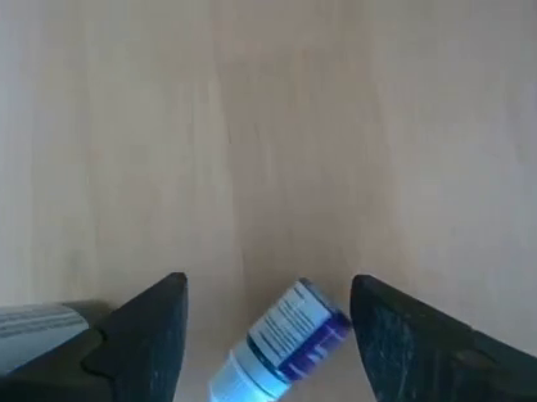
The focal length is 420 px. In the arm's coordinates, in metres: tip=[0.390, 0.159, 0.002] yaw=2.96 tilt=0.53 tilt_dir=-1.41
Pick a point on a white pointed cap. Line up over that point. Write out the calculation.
White pointed cap: pixel (238, 389)
Spot straight below the gripper: (271, 303)
Error right in the picture ~ -0.007 m
Error up in the picture ~ -0.021 m
Picture right, in the arm's axes = (cos(yaw), sin(yaw)) = (cos(2.96), sin(2.96)) = (-0.984, 0.181)
Picture up, in the arm's axes = (-sin(yaw), cos(yaw)) = (-0.181, -0.984)
Move = error right * picture right + error up * picture up = -0.007 * (-0.984, 0.181) + (-0.021) * (-0.181, -0.984) = (0.011, 0.019) m
Goal = tip + move = (0.390, 0.159) + (0.011, 0.019) = (0.401, 0.178) m
Distance to move = sqrt(0.011**2 + 0.019**2) = 0.022 m
Already lined up (within 0.02 m)? 0.022 >= 0.02, so no
